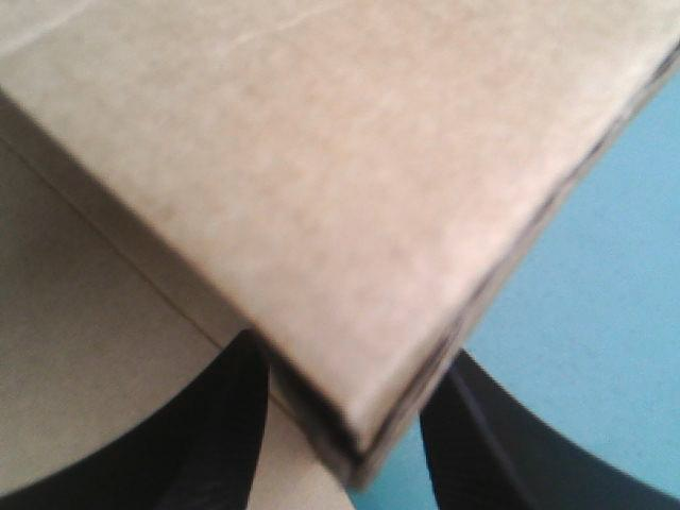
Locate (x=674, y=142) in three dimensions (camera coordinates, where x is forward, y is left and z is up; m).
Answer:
(0.290, -0.183, 0.048)

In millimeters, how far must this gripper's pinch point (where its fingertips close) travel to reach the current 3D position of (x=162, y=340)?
137

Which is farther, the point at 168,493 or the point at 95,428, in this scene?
the point at 95,428

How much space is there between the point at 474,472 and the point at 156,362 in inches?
7.07

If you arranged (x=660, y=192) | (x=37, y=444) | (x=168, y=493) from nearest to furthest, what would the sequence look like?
(x=168, y=493)
(x=37, y=444)
(x=660, y=192)

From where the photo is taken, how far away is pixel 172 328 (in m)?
0.234

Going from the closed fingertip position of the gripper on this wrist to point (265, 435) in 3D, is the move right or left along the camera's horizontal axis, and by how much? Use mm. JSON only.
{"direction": "left", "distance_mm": 32}

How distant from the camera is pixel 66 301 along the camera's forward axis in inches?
9.29

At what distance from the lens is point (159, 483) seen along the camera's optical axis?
0.063m

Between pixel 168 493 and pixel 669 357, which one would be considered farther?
pixel 669 357

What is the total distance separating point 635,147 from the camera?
0.287 m

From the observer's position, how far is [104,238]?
0.810 feet

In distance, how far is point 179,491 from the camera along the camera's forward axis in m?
0.062

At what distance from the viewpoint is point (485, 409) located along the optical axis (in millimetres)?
86

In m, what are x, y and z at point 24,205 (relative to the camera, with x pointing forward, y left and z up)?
(0.250, 0.148, 0.012)

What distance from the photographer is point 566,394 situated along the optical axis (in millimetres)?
237

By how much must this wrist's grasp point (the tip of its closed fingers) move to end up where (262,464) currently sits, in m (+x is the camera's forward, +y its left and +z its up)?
(0.093, 0.032, -0.064)

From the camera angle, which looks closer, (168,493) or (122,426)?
(168,493)

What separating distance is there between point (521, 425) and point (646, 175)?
247mm

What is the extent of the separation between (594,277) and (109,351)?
22.8cm

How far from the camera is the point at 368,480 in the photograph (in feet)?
0.703

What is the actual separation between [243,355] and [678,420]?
22.5cm

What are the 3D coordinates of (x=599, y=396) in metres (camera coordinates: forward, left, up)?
(0.238, -0.117, -0.075)

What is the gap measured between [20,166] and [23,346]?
88 millimetres

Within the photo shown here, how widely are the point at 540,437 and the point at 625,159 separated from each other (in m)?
0.249

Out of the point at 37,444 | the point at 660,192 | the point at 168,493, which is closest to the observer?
the point at 168,493

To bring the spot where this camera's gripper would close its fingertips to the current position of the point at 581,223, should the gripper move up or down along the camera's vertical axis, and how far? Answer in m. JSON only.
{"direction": "up", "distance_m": 0.036}
